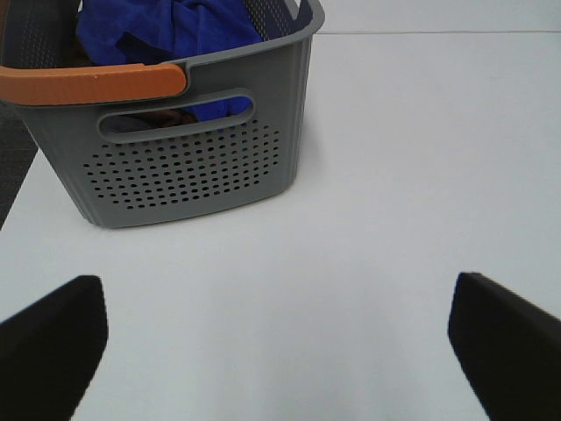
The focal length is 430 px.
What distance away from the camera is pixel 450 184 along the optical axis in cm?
48.4

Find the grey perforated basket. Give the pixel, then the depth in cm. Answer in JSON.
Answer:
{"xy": [185, 167], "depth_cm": 38.6}

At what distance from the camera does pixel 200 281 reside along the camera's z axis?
404 millimetres

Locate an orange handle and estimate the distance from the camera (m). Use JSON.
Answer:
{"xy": [87, 84], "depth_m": 0.291}

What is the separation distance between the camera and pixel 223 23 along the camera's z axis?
557 mm

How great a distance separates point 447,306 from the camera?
38.8 centimetres

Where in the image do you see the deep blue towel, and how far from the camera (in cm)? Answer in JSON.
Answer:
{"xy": [175, 28], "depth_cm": 54.6}

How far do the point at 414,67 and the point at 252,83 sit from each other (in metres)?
0.384

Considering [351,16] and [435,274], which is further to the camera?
[351,16]

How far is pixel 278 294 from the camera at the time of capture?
395 millimetres

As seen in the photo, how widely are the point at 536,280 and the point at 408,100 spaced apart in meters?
0.279

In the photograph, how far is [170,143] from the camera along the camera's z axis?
0.358 meters

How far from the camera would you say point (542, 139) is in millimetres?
533

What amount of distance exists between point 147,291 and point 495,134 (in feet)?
1.455

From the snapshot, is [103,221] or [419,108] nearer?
[103,221]

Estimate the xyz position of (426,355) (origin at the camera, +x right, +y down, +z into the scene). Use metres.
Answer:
(0.122, 0.135, 0.359)

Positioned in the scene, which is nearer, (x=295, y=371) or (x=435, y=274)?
(x=295, y=371)

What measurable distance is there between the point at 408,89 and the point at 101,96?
0.433 meters

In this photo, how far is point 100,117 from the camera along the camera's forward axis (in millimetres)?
318

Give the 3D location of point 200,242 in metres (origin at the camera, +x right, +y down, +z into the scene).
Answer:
(-0.078, 0.051, 0.432)
